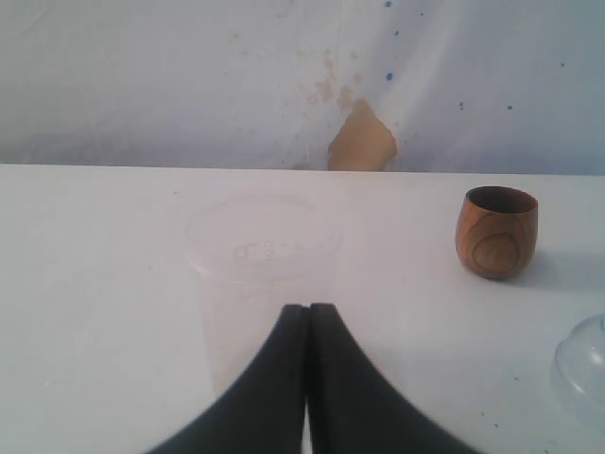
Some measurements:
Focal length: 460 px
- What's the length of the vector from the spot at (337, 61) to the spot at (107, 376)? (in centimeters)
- Approx. 54.4 centimeters
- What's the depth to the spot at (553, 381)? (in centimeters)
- Approx. 34.9 centimeters
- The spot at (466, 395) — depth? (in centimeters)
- Approx. 34.0 centimeters
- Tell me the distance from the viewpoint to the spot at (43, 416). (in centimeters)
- Approx. 32.9 centimeters
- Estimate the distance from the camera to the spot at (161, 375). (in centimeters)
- Approx. 36.2 centimeters
